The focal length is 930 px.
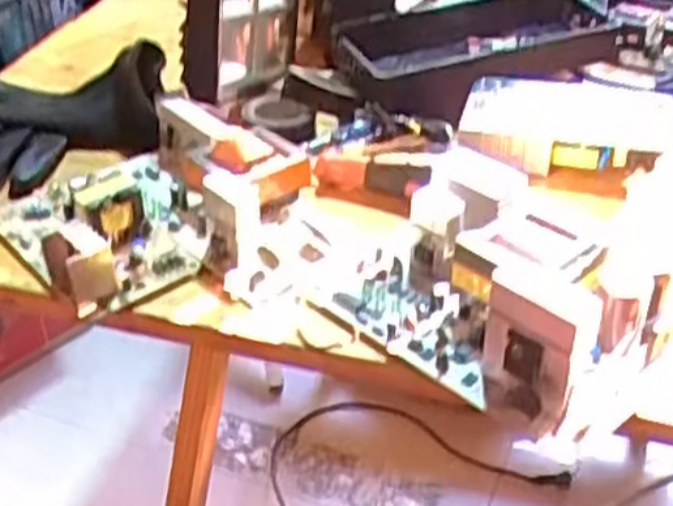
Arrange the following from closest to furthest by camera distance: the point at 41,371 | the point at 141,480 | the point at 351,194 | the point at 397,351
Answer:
the point at 397,351 → the point at 351,194 → the point at 141,480 → the point at 41,371

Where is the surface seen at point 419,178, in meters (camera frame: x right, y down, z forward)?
(0.045, -0.041, 0.507)

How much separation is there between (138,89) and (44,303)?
0.16 metres

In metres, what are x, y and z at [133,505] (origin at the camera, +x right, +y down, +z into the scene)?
(-0.225, 0.279, 1.014)

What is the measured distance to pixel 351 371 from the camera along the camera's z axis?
0.44 metres

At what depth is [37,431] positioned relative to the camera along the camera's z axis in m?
1.15

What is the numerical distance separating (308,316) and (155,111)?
7.31 inches

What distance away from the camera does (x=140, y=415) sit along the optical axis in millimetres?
1180

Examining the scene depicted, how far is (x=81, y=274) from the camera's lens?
44.2 centimetres

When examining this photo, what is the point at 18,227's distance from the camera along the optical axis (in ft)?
1.68

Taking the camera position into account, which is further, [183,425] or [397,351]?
[183,425]

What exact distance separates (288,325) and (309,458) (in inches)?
27.45

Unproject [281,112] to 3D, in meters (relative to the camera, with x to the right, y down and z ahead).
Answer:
(-0.035, -0.089, 0.595)

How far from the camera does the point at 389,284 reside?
46.1 centimetres

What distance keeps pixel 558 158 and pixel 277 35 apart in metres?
0.21

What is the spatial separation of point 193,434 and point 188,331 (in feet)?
1.33

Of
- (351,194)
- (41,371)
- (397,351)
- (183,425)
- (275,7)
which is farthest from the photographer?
(41,371)

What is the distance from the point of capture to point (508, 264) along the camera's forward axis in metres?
0.41

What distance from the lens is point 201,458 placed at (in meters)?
0.85

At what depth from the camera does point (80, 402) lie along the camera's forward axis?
116.7 cm

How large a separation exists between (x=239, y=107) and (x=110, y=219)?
0.439 ft

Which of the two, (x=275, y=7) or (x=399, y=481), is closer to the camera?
(x=275, y=7)
